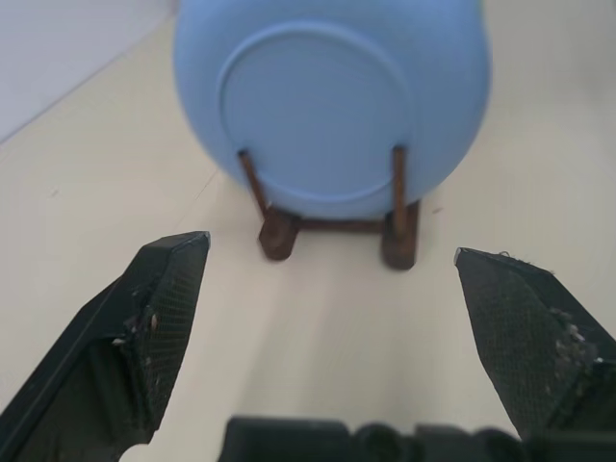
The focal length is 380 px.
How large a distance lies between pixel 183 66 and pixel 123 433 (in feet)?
0.593

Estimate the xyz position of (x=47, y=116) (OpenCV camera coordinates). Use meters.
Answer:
(-0.356, -0.159, 0.512)

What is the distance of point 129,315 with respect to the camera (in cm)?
6.1

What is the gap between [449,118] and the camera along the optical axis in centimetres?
18.9

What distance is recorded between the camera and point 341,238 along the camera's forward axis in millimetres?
299

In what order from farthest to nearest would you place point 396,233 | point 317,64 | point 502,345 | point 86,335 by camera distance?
1. point 396,233
2. point 317,64
3. point 502,345
4. point 86,335

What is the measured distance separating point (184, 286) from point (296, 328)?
0.186 m

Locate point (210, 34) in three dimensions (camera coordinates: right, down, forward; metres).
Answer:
(-0.046, -0.094, 0.177)

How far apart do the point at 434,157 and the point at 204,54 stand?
0.428 ft

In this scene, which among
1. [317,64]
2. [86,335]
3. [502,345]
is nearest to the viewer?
[86,335]

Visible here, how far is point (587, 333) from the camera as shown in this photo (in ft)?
0.201

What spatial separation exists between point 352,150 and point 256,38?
74mm

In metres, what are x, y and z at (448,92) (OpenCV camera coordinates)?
(0.067, -0.067, 0.179)

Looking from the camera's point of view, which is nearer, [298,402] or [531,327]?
[531,327]

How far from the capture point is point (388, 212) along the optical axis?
24.6cm

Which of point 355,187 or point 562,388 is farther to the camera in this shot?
point 355,187

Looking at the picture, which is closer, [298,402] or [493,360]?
[493,360]

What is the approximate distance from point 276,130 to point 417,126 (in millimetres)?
74

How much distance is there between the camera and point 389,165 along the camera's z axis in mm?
208

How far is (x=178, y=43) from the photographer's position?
0.192 metres

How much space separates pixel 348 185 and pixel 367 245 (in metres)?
0.076

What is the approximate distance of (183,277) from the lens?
0.079 metres

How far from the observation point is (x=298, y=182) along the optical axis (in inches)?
9.14
